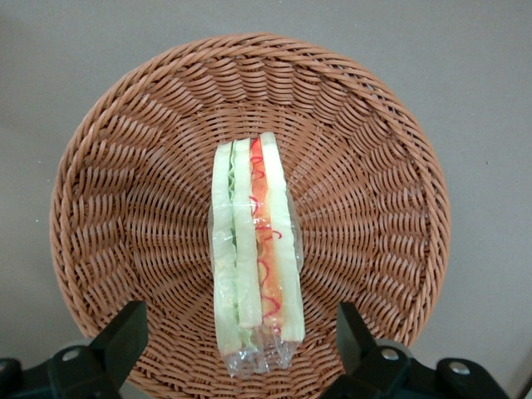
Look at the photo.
Question: Horizontal position check: is the sandwich at column 253, row 249 right or left of the reddish-brown wicker basket at column 108, row 208 in the image?
Answer: Right.

Question: If the gripper moves 9 in forward, will its fingertips undershoot the reddish-brown wicker basket at column 108, row 208? Write 1 for yes and 0 for no.
Answer: 0

Question: Should the gripper be moved down or up in the picture so that it moves away from the reddish-brown wicker basket at column 108, row 208?
Answer: Down.

Question: Would the gripper fingertips undershoot the sandwich at column 253, row 249 given a forward move of 2 in? Write 1 for yes and 0 for no.
Answer: 0

